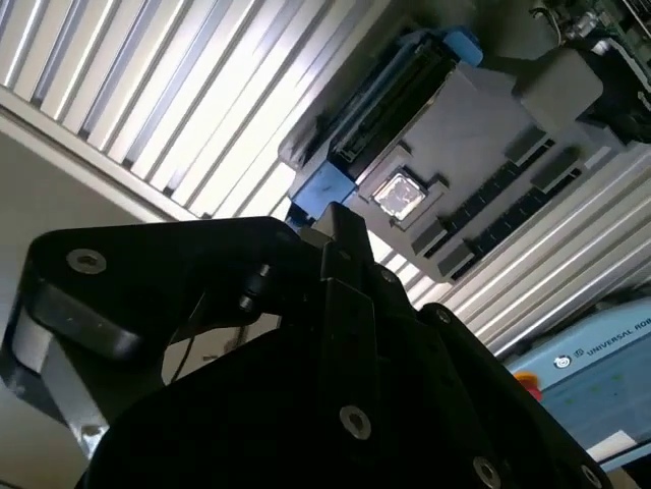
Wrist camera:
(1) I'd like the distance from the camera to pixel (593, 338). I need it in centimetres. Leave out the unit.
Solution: 39.4
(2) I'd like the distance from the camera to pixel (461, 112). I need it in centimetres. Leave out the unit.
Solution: 31.7
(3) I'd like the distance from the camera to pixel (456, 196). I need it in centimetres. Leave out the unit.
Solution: 34.9
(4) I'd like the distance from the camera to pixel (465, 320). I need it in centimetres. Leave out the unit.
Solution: 42.4
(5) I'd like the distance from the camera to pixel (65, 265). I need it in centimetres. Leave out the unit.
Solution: 7.1
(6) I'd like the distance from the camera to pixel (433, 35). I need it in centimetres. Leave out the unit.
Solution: 17.3
